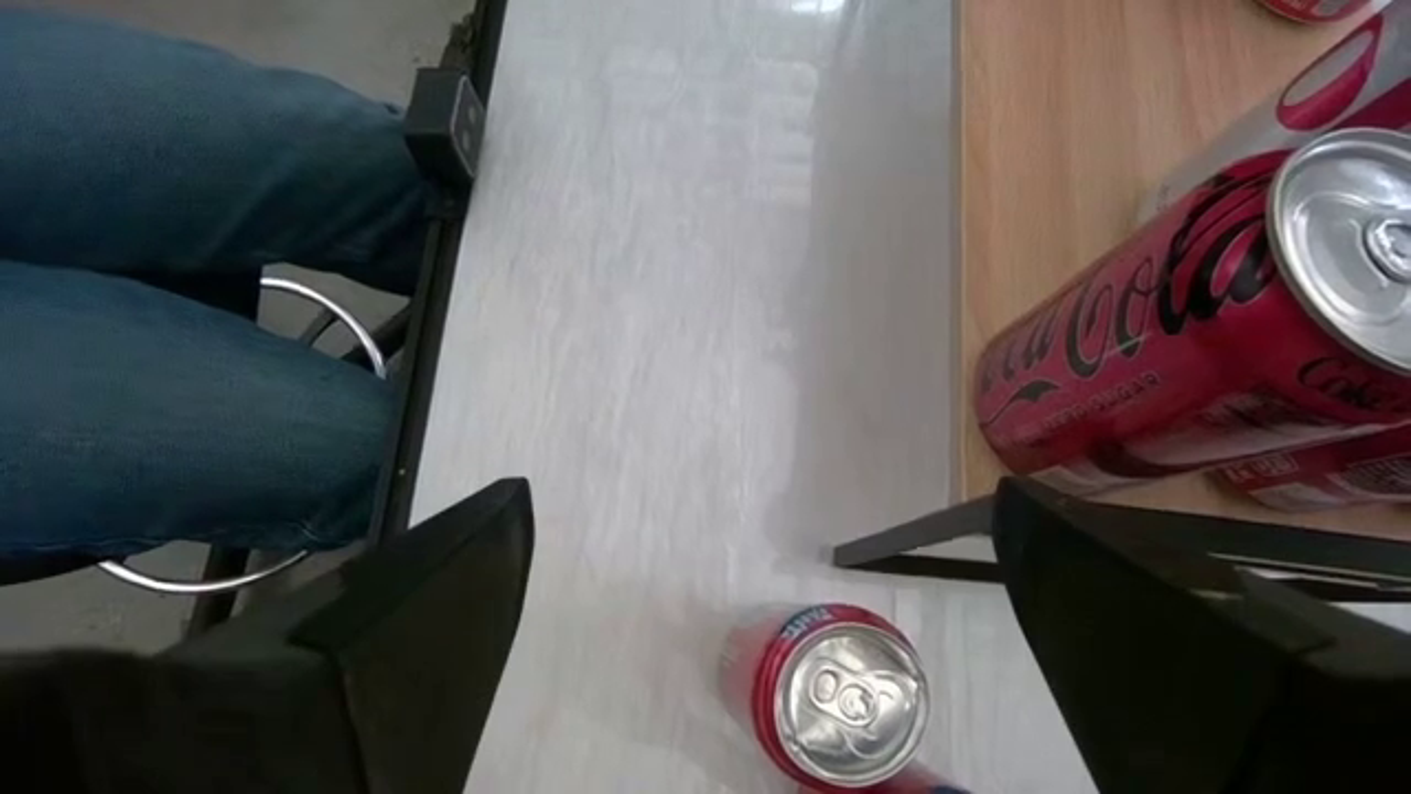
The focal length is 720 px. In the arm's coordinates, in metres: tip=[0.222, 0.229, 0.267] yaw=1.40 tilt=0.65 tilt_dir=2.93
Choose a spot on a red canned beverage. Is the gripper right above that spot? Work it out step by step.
Red canned beverage: pixel (1286, 477)
Going straight down, the gripper lands at: (710, 586)
Error right in the picture ≈ 0.172 m
Error up in the picture ≈ 0.026 m
Picture right, in the arm's axes = (cos(yaw), sin(yaw)) = (cos(1.40), sin(1.40)) = (0.170, 0.985)
Picture up, in the arm's axes = (-sin(yaw), cos(yaw)) = (-0.985, 0.170)
Move = error right × picture right + error up × picture up = 0.172 × (0.170, 0.985) + 0.026 × (-0.985, 0.170) = (0.004, 0.174) m
Goal = tip + move = (0.222, 0.229) + (0.004, 0.174) = (0.226, 0.403) m
Length of the move = √(0.004² + 0.174²) = 0.174 m
Lined up (within 0.02 m)? 0.174 ≥ 0.02, so no
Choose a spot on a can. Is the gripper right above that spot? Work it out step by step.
Can: pixel (825, 693)
Going straight down, the gripper lands at: (710, 586)
Error right in the picture ≈ 0.035 m
Error up in the picture ≈ -0.040 m
Picture right, in the arm's axes = (cos(yaw), sin(yaw)) = (cos(1.40), sin(1.40)) = (0.170, 0.985)
Picture up, in the arm's axes = (-sin(yaw), cos(yaw)) = (-0.985, 0.170)
Move = error right × picture right + error up × picture up = 0.035 × (0.170, 0.985) + (-0.040) × (-0.985, 0.170) = (0.045, 0.028) m
Goal = tip + move = (0.222, 0.229) + (0.045, 0.028) = (0.267, 0.257) m
Length of the move = √(0.045² + 0.028²) = 0.053 m
Lined up (within 0.02 m)? 0.053 ≥ 0.02, so no
